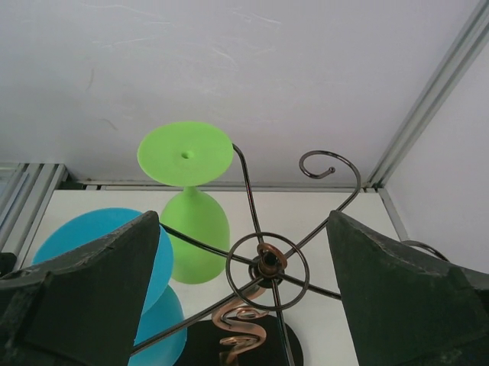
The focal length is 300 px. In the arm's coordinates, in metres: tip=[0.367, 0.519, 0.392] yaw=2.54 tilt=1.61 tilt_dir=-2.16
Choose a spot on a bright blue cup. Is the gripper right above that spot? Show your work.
Bright blue cup: at (95, 224)
Going straight down, the gripper lands at: (226, 309)
Offset right in the picture ≈ -0.088 m
Offset up in the picture ≈ 0.015 m
Picture right, in the arm's axes = (cos(yaw), sin(yaw)) = (cos(2.54), sin(2.54)) = (-0.824, 0.566)
Picture up, in the arm's axes = (-sin(yaw), cos(yaw)) = (-0.566, -0.824)
Move = offset right × picture right + offset up × picture up = -0.088 × (-0.824, 0.566) + 0.015 × (-0.566, -0.824) = (0.064, -0.062) m
New position = tip + move = (0.367, 0.519) + (0.064, -0.062) = (0.431, 0.457) m
Length of the move = √(0.064² + (-0.062)²) = 0.089 m
Lined up (within 0.02 m)? 0.089 ≥ 0.02, so no
